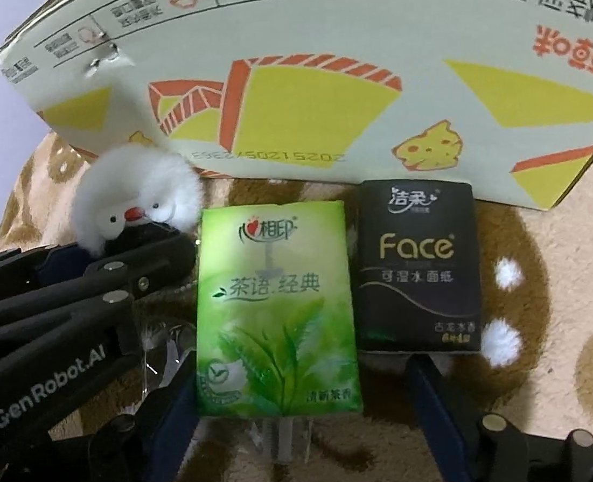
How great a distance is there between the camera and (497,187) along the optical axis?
0.374ft

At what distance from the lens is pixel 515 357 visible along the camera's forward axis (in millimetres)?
104

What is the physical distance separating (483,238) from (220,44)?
0.122 metres

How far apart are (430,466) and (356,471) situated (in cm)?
2.9

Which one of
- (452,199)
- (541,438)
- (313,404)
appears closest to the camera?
(541,438)

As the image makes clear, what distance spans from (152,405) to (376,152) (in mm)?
111

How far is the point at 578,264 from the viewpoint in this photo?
109 millimetres

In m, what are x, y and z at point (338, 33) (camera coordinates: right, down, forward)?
(0.010, -0.053, 0.073)

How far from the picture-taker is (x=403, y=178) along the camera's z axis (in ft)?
0.414

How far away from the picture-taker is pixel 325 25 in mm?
71

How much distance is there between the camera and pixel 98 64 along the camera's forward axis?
0.294 feet

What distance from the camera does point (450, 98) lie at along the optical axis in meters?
0.083

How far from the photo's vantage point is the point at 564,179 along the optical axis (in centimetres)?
9.6

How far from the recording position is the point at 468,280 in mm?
104

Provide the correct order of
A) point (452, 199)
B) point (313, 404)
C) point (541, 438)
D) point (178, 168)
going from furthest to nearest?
1. point (178, 168)
2. point (452, 199)
3. point (313, 404)
4. point (541, 438)

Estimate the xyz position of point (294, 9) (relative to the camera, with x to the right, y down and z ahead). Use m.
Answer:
(-0.001, -0.057, 0.067)

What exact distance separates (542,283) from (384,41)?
112 mm

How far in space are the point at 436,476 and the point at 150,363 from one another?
0.437 feet

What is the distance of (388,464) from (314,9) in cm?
15.2

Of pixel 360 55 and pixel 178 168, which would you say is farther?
pixel 178 168

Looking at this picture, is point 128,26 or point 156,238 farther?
point 156,238

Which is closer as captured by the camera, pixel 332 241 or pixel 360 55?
pixel 360 55

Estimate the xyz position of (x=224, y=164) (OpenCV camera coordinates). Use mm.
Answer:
(-32, -35, 145)
